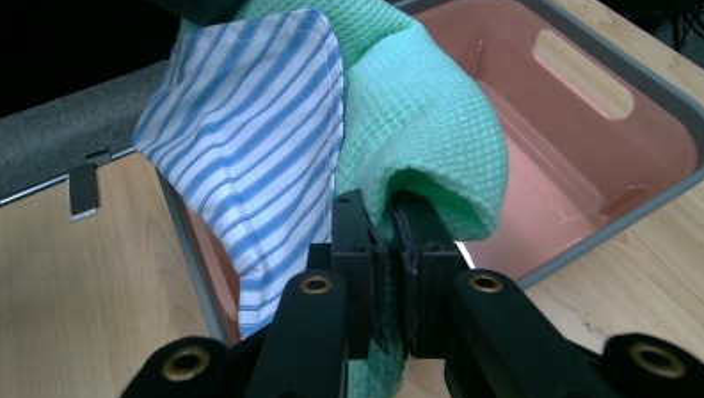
Compared with the blue-and-white striped cloth at column 256, row 132, is the mint-green waffle cloth at column 424, row 107 farther from the camera?
[a] Yes [b] No
[b]
Please report the distance between the lens and the point at column 360, row 217.
[a] 0.038 metres [b] 0.057 metres [c] 0.087 metres [d] 0.131 metres
[c]
What is the depth value of the point at column 66, row 363?
[a] 0.425 metres [b] 0.242 metres [c] 0.138 metres [d] 0.078 metres
[b]
Is it the point at column 239, row 71 or the point at column 580, row 267 that's farther from the camera?
[a] the point at column 239, row 71 [b] the point at column 580, row 267
[b]
How far from the camera would you say the point at column 379, row 164 is?
[a] 0.089 metres [b] 0.041 metres [c] 0.019 metres [d] 0.191 metres
[a]
